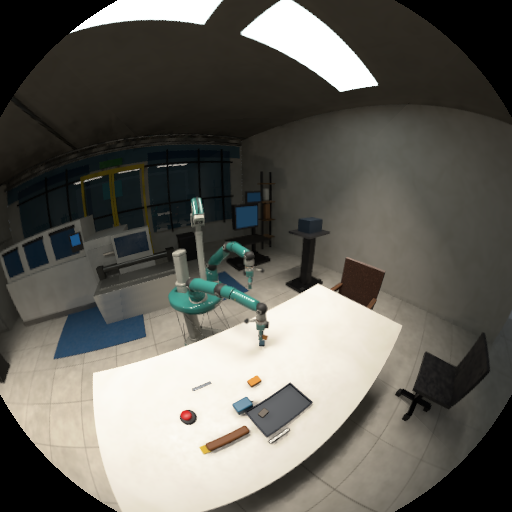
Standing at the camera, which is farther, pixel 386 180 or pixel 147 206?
pixel 147 206

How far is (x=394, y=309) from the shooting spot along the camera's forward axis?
2242mm

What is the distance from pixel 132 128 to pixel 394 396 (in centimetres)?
635.0

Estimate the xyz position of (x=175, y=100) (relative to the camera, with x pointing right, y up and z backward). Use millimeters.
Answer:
(-1424, 2750, -1995)

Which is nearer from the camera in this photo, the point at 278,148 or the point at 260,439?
the point at 260,439

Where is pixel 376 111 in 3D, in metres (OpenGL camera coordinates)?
(2.169, 2.600, -1.841)

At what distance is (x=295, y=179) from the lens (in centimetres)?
396.6

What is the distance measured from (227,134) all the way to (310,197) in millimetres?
3294

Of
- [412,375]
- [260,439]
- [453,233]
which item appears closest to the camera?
[260,439]

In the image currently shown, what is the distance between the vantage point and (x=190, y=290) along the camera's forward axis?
1246 millimetres

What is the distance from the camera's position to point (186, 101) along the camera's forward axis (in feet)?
6.976

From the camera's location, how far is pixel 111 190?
134.17 inches

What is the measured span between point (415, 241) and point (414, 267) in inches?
17.93

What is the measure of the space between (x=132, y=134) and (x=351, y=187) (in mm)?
5286

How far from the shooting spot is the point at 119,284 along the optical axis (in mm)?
2089

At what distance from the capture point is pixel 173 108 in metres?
2.276

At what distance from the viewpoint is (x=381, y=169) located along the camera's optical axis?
2257 mm

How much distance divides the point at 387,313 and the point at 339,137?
3.387 metres

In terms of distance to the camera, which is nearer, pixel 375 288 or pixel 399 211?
pixel 375 288

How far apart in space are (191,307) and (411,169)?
140.97 inches

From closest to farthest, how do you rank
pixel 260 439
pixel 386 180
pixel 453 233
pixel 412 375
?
pixel 260 439 < pixel 412 375 < pixel 453 233 < pixel 386 180

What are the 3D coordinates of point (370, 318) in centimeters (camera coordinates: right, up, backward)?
(97.6, -53.3, -120.8)

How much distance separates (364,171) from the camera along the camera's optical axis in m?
2.542
